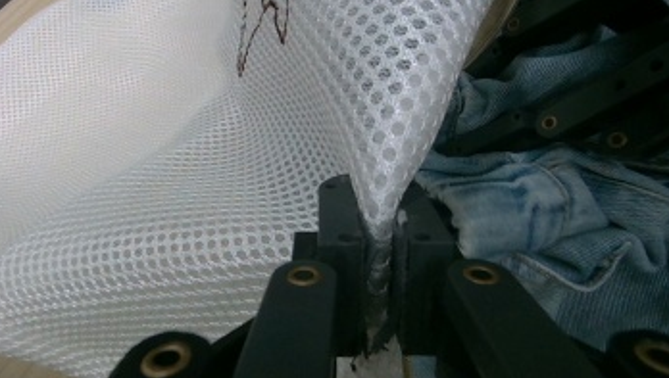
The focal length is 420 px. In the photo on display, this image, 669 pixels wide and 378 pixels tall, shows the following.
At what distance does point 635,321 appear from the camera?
0.566 ft

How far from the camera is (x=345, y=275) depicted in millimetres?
78

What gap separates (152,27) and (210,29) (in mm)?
51

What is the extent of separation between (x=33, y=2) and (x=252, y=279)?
0.362 meters

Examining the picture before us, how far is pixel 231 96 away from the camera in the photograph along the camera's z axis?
0.245m

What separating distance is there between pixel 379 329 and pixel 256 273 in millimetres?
63

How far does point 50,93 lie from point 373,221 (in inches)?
11.82

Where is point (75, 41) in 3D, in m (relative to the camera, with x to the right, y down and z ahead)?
(-0.195, -0.112, 0.309)

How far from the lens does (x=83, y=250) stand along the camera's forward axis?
18.2 centimetres

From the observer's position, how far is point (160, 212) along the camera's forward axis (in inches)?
7.03

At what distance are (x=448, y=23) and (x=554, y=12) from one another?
86mm

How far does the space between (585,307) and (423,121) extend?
0.134 m

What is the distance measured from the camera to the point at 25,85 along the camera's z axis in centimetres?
29.4

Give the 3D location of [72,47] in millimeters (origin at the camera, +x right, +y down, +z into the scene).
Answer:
(-196, -106, 307)

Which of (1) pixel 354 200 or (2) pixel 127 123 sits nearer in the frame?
(1) pixel 354 200

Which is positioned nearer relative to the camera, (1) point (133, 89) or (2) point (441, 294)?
(2) point (441, 294)

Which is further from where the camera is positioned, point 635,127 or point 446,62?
point 635,127

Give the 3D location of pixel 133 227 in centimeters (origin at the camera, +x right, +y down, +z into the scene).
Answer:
(-8.5, 1.6, 17.5)

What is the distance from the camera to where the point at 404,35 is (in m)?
0.098

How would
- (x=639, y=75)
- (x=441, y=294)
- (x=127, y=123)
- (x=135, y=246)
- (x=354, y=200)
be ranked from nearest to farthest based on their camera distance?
(x=441, y=294) < (x=354, y=200) < (x=639, y=75) < (x=135, y=246) < (x=127, y=123)

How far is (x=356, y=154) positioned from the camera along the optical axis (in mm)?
96

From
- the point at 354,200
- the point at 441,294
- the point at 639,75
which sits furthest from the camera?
the point at 639,75

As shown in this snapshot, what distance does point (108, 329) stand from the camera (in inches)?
7.15
